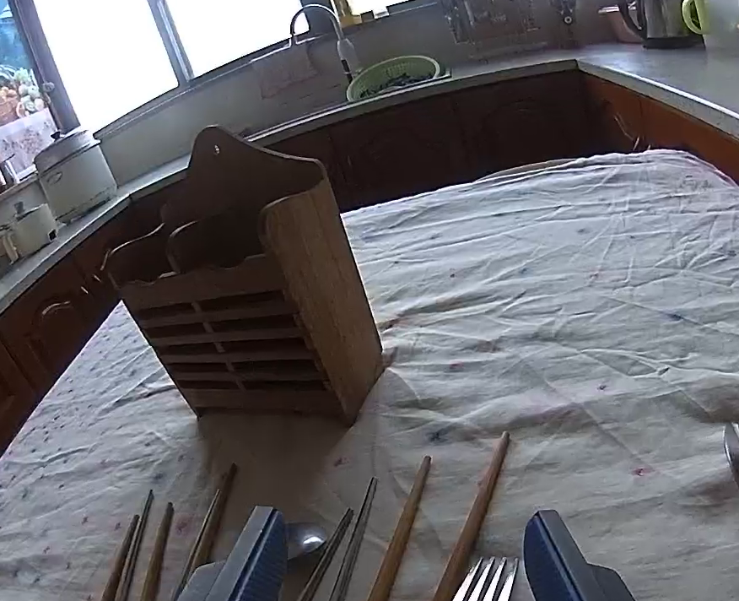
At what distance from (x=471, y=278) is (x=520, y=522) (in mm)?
236

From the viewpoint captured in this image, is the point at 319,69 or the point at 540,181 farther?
the point at 319,69

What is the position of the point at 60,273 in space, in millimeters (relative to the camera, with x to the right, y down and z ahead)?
(-845, -106, 1247)

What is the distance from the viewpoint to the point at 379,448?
27.9cm

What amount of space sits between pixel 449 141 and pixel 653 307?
1166 mm

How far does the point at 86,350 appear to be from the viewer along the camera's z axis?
59.1cm

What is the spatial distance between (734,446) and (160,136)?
2.327 metres

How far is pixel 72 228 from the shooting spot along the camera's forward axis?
4.920 ft

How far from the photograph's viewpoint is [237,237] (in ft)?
1.044

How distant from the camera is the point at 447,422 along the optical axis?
0.916ft

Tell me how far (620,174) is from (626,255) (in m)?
0.188

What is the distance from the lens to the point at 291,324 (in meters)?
0.281

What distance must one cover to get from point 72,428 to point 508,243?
1.441 ft

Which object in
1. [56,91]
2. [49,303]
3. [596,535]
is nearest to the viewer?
[596,535]

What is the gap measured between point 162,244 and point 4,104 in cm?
226.7

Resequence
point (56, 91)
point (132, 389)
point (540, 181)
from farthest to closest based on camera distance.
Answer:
point (56, 91) → point (540, 181) → point (132, 389)

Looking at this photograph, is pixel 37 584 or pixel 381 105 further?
pixel 381 105

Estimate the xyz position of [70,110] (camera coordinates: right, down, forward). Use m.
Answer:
(-1.485, -1.005, 2.170)

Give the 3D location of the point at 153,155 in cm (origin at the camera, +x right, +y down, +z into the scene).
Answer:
(-95.6, -67.1, 212.6)

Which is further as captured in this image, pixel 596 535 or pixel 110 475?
pixel 110 475

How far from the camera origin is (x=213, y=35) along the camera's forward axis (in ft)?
6.604

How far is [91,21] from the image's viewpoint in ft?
6.479

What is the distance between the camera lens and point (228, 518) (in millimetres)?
268
